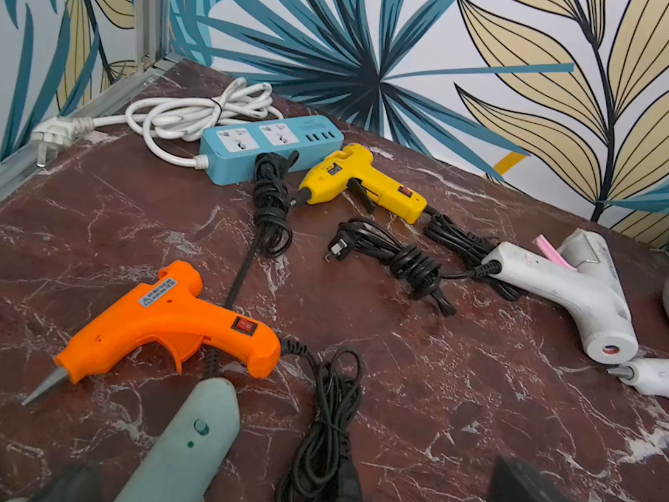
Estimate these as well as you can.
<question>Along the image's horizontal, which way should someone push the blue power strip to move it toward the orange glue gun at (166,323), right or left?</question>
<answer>left</answer>
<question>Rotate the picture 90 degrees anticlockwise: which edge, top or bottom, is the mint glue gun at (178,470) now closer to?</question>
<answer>bottom</answer>
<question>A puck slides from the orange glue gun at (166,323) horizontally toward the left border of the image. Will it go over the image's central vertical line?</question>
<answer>no</answer>
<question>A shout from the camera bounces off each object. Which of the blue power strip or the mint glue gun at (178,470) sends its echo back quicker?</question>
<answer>the mint glue gun</answer>
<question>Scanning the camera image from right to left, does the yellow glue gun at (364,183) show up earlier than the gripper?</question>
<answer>yes</answer>
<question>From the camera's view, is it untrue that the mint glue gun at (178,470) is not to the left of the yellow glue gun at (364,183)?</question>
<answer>yes</answer>
